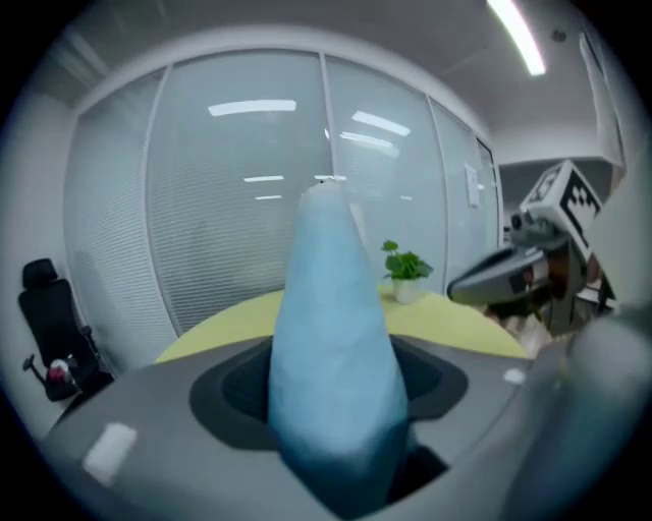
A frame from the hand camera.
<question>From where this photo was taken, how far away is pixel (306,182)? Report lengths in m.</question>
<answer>Roughly 0.76 metres.</answer>
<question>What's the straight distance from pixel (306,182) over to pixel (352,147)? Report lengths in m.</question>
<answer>Close to 0.39 metres.</answer>
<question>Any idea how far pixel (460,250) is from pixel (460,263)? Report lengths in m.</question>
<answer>roughly 0.14 metres</answer>
